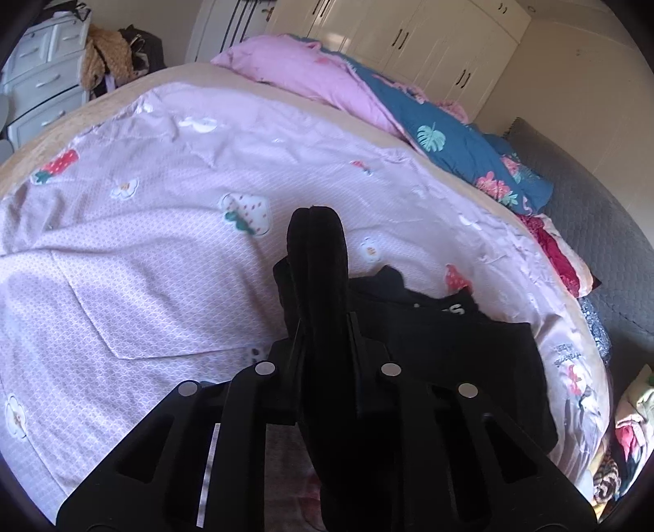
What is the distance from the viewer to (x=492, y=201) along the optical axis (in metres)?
0.909

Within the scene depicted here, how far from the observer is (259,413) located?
0.060 m

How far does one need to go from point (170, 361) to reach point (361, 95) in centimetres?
101.4

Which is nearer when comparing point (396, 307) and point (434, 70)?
point (396, 307)

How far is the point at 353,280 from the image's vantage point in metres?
0.238

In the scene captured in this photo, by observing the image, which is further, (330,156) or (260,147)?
(330,156)

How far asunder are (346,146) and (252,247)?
0.362 metres

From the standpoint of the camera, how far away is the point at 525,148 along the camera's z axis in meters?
1.349

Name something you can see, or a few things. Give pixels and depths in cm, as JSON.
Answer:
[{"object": "pink bedsheet", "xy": [164, 254], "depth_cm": 17.4}]

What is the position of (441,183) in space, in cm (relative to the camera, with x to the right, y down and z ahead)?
(28.5, -19.1, 55.9)

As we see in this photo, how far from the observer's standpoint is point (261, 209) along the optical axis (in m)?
0.261

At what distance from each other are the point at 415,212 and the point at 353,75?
0.774 meters

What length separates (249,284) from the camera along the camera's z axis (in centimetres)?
20.0

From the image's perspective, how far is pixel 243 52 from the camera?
0.703m

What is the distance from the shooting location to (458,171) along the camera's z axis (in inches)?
33.91

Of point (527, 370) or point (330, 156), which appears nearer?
point (527, 370)

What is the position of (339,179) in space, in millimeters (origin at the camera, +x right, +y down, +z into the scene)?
(20, -126, 376)

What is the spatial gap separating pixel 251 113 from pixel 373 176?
0.830ft
